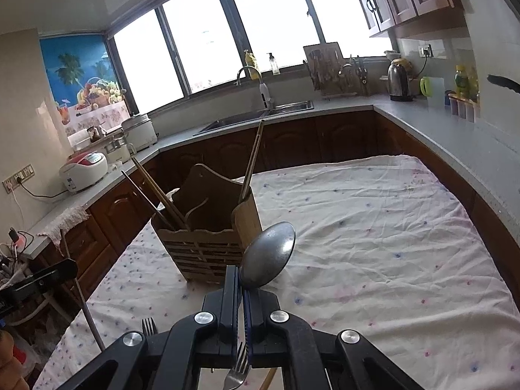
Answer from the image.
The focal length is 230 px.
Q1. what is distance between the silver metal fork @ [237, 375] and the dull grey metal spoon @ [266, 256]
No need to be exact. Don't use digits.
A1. two hundred ten millimetres

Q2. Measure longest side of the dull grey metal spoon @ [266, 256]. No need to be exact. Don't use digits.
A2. thirty-eight millimetres

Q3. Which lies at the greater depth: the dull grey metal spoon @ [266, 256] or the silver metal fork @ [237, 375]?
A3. the silver metal fork

